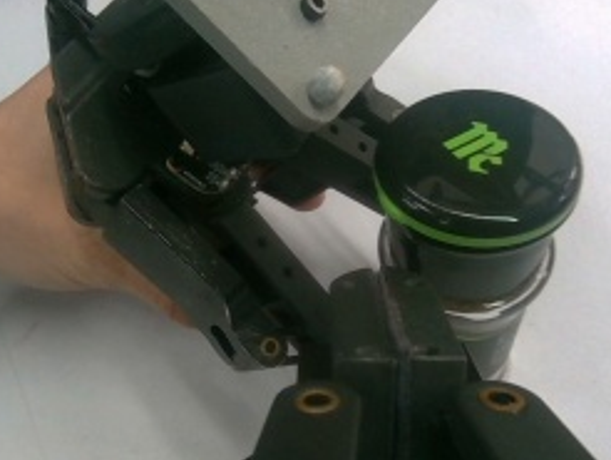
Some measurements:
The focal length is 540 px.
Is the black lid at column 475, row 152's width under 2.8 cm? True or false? false
